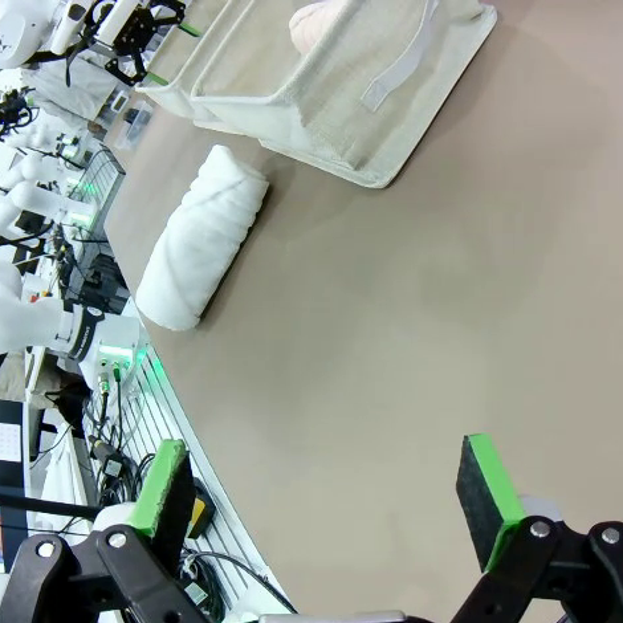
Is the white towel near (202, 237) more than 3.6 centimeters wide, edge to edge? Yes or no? yes
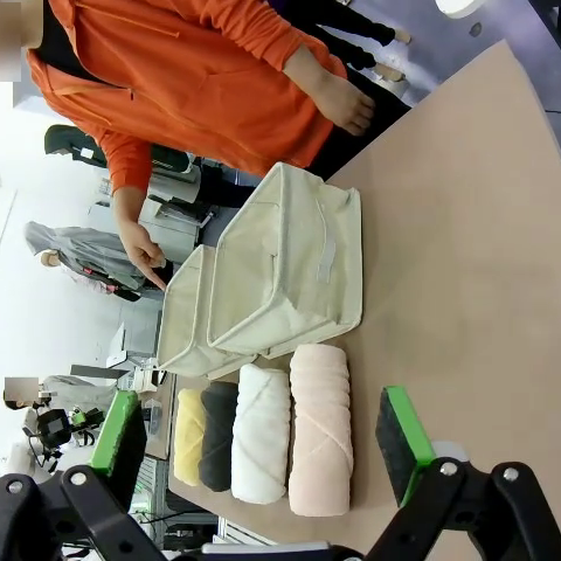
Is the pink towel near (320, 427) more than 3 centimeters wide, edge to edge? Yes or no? yes
